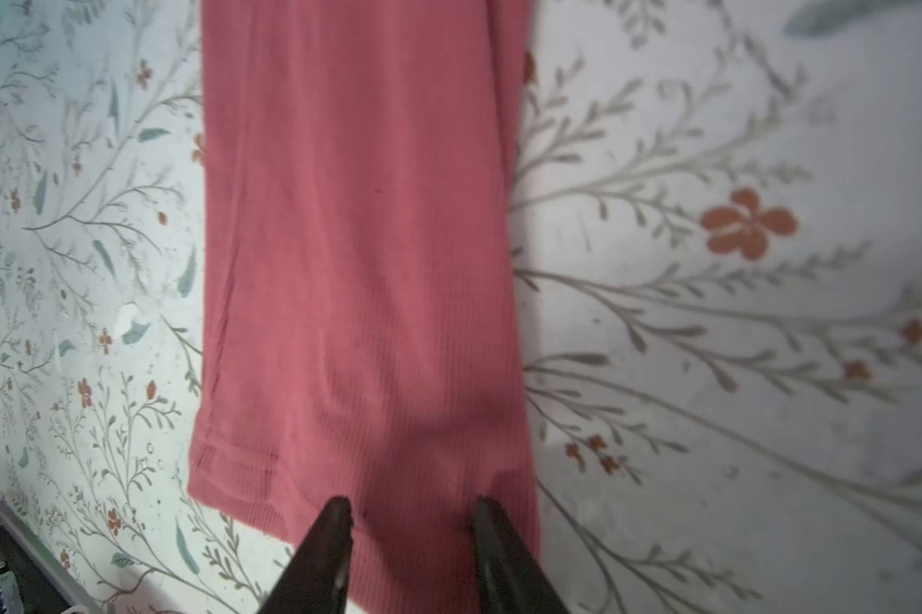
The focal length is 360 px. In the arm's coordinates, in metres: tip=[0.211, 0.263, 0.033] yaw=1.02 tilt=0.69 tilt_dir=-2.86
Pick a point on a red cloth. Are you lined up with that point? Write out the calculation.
Red cloth: pixel (364, 385)
Going straight down, the gripper lands at: (428, 499)
Gap right in the picture ≈ -0.021 m
Gap up in the picture ≈ 0.029 m
Picture right, in the arm's axes = (cos(yaw), sin(yaw)) = (cos(1.02), sin(1.02)) = (0.523, 0.852)
Picture up, in the arm's axes = (-sin(yaw), cos(yaw)) = (-0.852, 0.523)
Move = gap right × picture right + gap up × picture up = -0.021 × (0.523, 0.852) + 0.029 × (-0.852, 0.523) = (-0.036, -0.003) m
New position = tip + move = (0.211, 0.263) + (-0.036, -0.003) = (0.175, 0.260) m
Distance to move = √((-0.036)² + (-0.003)²) = 0.036 m
Lined up (within 0.02 m)? 0.036 ≥ 0.02, so no
